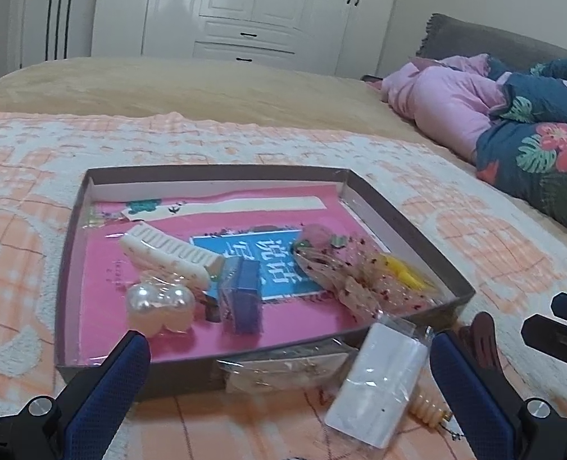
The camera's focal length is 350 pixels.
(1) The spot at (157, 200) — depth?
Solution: In this image, the depth of the spot at (157, 200) is roughly 340mm.
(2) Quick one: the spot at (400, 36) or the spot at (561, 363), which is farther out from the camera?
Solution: When the spot at (561, 363) and the spot at (400, 36) are compared by camera distance, the farther is the spot at (400, 36).
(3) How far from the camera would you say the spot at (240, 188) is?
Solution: In this image, the depth of the spot at (240, 188) is roughly 377mm.
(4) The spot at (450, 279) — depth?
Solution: The distance between the lens and the spot at (450, 279) is 282mm.
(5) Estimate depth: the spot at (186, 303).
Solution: The spot at (186, 303) appears at a camera distance of 202mm.
